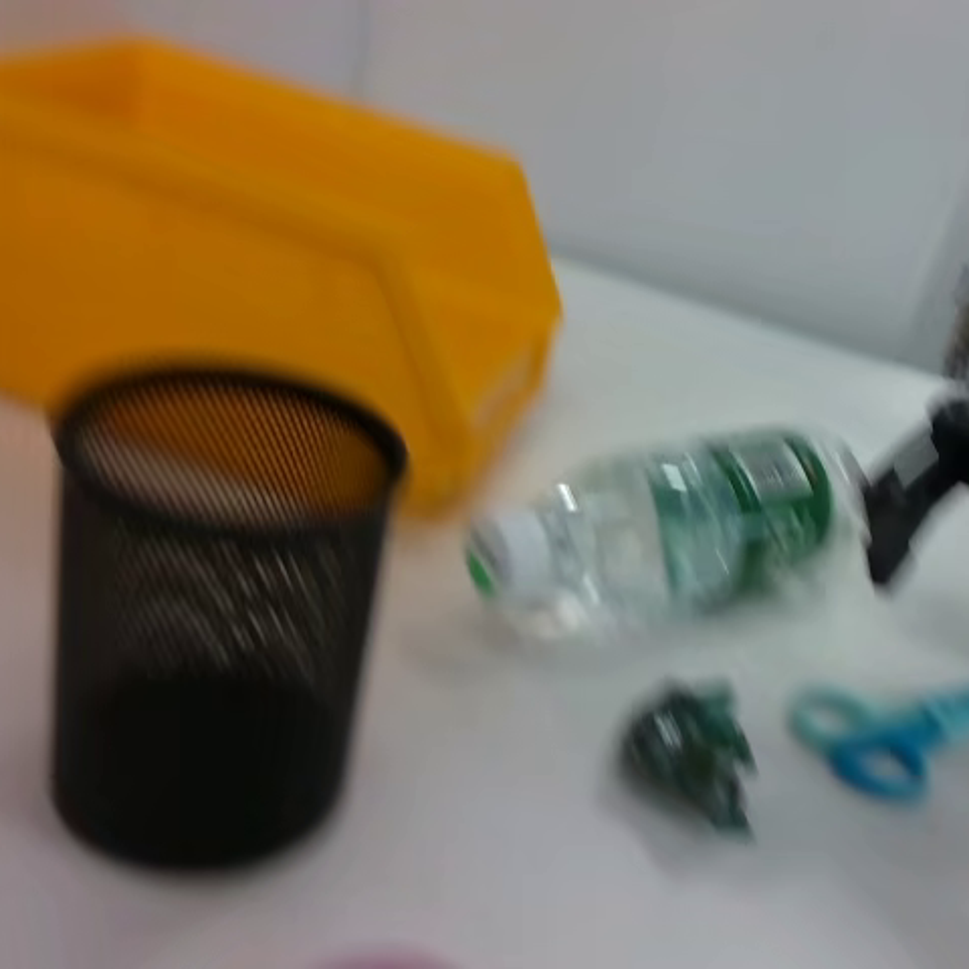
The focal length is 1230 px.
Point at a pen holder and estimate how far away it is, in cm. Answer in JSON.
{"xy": [210, 608], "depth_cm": 27.8}
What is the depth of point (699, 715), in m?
0.374
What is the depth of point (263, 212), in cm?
42.1
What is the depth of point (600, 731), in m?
0.399
